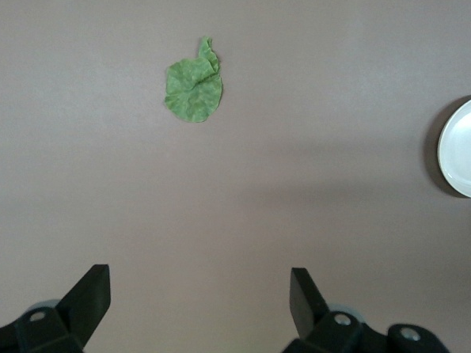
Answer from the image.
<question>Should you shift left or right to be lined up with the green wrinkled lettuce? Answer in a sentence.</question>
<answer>The lateral correction needed for the green wrinkled lettuce is to the left.</answer>
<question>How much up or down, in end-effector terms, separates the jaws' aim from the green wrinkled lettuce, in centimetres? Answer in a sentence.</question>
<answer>In the eye-in-hand camera, the up/down gap between the gripper's aim and the green wrinkled lettuce is 18.3 cm up.</answer>
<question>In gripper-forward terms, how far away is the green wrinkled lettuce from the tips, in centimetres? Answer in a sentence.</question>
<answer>Projected onto the approach axis, the distance from the fingertips to the green wrinkled lettuce comes to 40.3 cm.</answer>
